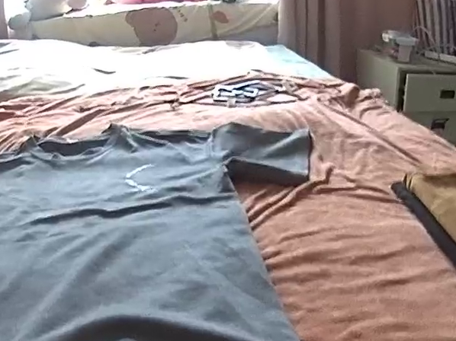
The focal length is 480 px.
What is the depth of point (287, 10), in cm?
175.1
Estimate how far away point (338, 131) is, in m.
0.854
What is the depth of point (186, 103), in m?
1.101
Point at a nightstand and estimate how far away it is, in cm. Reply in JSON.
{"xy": [438, 95], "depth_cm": 157.9}
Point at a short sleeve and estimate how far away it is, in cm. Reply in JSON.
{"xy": [286, 150], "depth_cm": 80.8}
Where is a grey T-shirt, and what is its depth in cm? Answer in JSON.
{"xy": [99, 266], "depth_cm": 53.7}
